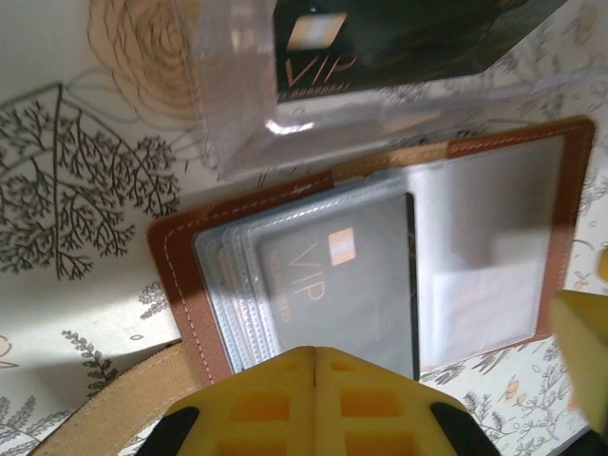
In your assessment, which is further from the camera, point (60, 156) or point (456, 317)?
point (456, 317)

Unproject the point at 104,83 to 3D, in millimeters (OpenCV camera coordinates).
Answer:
(-48, -34, 86)

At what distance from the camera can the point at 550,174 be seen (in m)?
0.134

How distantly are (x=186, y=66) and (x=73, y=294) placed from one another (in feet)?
0.220

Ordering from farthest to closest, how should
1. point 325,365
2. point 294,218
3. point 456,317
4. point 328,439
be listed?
point 456,317
point 294,218
point 325,365
point 328,439

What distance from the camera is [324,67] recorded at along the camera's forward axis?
92mm

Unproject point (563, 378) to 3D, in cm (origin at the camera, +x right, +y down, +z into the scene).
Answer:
(18.3, 10.7, 26.2)

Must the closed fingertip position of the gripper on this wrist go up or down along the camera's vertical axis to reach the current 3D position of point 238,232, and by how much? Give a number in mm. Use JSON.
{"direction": "up", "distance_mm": 33}

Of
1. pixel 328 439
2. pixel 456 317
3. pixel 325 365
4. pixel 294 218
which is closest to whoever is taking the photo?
pixel 328 439

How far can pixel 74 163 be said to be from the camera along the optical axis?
0.089 m

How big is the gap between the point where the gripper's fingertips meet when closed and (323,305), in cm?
3.0

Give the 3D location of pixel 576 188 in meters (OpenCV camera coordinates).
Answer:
(0.102, -0.015, 0.139)

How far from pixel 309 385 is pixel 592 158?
0.647ft

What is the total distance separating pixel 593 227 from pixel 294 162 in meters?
0.195

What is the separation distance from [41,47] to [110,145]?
0.077ft

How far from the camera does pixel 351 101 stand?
0.380ft

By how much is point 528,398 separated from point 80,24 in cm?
30.4

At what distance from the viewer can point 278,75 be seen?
0.090 m

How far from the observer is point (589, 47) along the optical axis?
158 millimetres

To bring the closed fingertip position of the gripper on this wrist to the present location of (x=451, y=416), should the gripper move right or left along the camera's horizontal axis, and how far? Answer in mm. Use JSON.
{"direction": "right", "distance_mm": 22}

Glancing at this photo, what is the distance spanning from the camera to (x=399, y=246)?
125mm

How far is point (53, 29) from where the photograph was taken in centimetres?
7.9

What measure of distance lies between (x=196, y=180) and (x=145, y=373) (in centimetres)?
6.1

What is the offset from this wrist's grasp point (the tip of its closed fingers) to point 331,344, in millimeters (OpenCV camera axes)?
(7, 6, 35)

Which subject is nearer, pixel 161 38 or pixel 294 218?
pixel 161 38

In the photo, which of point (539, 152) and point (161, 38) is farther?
point (539, 152)

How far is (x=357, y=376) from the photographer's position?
0.243 feet
